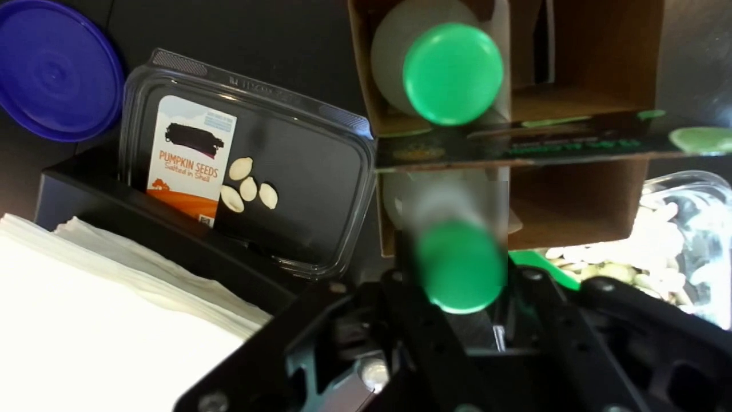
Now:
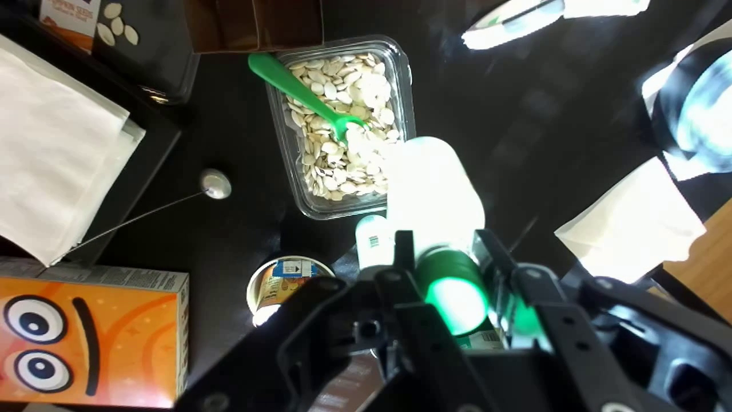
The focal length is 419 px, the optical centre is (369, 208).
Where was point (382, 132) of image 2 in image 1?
hidden
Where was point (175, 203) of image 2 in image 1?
hidden
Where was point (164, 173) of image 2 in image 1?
hidden
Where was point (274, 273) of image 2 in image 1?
out of view
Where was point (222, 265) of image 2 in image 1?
out of view
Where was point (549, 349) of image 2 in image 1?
on the gripper
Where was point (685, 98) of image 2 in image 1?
out of view
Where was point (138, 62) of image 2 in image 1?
[277, 229]
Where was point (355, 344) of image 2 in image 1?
on the gripper
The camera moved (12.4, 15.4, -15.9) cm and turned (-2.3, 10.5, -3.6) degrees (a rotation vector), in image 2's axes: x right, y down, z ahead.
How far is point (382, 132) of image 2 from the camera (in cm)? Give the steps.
Same point in image 1: hidden, so can't triangulate
Estimated depth ≈ 46.1 cm
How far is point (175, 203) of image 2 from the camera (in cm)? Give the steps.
Same point in image 1: hidden, so can't triangulate
Estimated depth ≈ 52.3 cm
